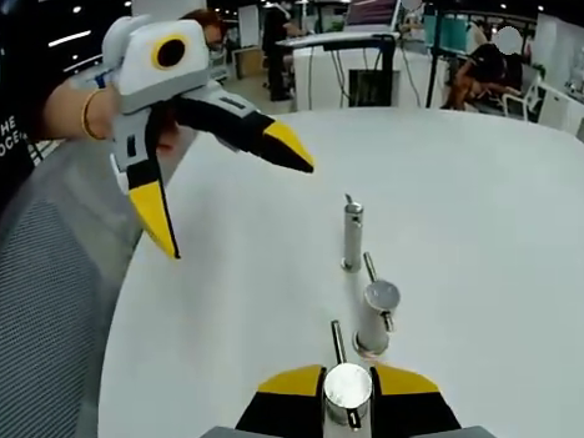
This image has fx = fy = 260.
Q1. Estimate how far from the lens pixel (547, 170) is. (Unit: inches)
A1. 12.6 in, roughly.

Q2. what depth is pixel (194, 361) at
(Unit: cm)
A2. I'd say 17.4 cm.

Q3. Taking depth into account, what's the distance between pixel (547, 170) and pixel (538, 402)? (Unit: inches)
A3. Around 17.6 in, point to point.

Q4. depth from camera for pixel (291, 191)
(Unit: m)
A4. Pixel (291, 191) sits about 0.320 m away.

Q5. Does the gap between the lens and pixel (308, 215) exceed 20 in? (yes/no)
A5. No

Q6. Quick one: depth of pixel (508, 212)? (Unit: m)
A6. Roughly 0.248 m.

